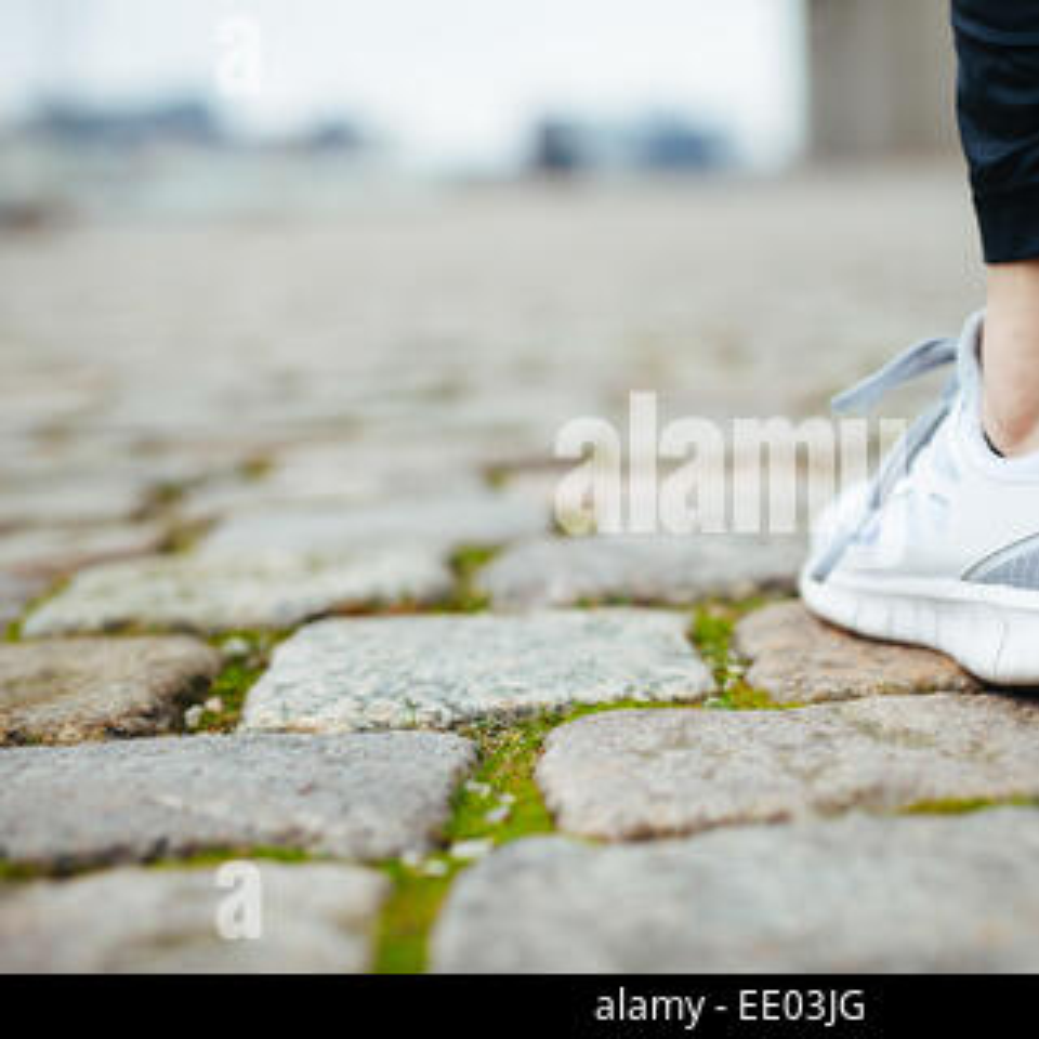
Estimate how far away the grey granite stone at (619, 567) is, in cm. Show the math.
Edges: (476, 573), (800, 564)
Real size ≈ 14.3 cm
Size in pixels = √((800 - 476)² + (573 - 564)²) = 324 px
Focal length ≈ 2500 px
Depth = focal length × real size / size in pixels = 2500 × 14.3 / 324 = 110.3 cm
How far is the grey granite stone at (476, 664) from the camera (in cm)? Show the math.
Edges: (254, 681), (707, 664)
Real size ≈ 17.1 cm
Size in pixels = √((707 - 254)² + (681 - 664)²) = 453 px
Depth = focal length × real size / size in pixels = 2500 × 17.1 / 453 = 94.4 cm
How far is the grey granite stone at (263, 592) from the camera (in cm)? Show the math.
Edges: (50, 597), (452, 587)
Real size ≈ 17.5 cm
Size in pixels = √((452 - 50)² + (597 - 587)²) = 402 px
Depth = focal length × real size / size in pixels = 2500 × 17.5 / 402 = 108.8 cm
